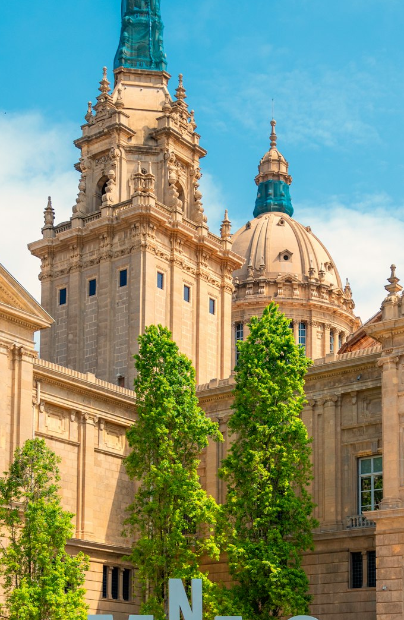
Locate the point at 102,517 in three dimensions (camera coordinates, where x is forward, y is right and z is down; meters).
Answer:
(69.87, -5.48, 11.42)

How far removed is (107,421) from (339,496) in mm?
13653

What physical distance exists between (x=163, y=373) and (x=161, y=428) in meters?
3.10

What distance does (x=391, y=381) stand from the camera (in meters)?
61.0

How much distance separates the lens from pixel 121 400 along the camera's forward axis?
7170 cm

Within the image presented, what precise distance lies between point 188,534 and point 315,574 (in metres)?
8.80

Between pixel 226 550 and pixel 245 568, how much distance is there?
2.14 meters

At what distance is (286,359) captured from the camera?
61005 millimetres

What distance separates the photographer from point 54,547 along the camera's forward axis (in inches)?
2115

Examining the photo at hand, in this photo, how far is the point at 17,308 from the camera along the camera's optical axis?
62.0 m

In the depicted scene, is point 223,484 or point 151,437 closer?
point 151,437

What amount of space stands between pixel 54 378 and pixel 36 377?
1.38m

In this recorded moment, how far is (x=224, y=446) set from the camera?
239 feet

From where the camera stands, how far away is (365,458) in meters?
66.9

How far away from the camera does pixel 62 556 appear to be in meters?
53.6

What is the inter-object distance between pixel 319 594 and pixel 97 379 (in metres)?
17.0

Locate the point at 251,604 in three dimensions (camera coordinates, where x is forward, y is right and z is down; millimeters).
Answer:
(56534, 2186, 13116)

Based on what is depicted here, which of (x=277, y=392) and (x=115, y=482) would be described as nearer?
(x=277, y=392)

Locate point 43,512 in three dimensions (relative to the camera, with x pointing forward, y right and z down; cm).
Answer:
(5319, -666, 849)

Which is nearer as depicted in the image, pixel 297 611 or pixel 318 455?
pixel 297 611

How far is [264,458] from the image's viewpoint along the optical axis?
5901 cm
